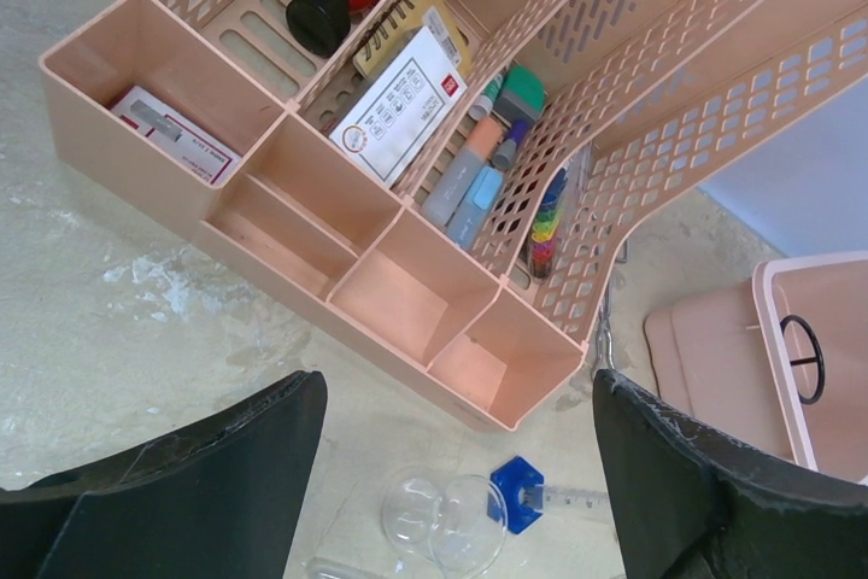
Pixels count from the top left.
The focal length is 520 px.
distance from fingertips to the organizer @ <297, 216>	190 millimetres
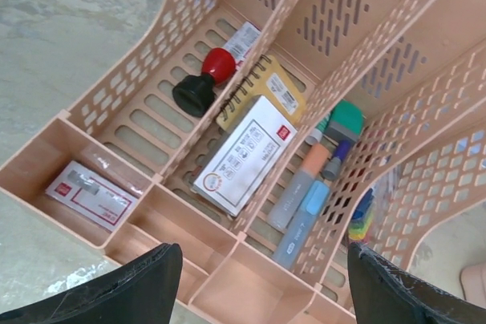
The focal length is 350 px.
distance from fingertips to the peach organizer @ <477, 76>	243 millimetres
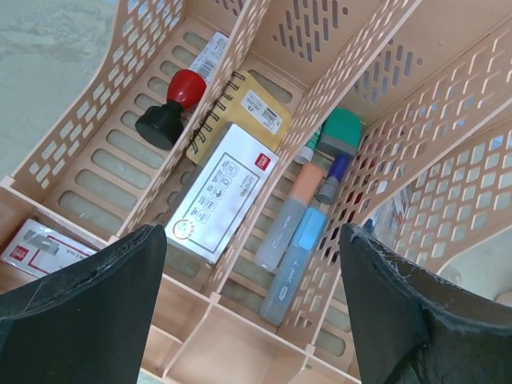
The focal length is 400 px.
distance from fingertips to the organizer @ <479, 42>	259 millimetres
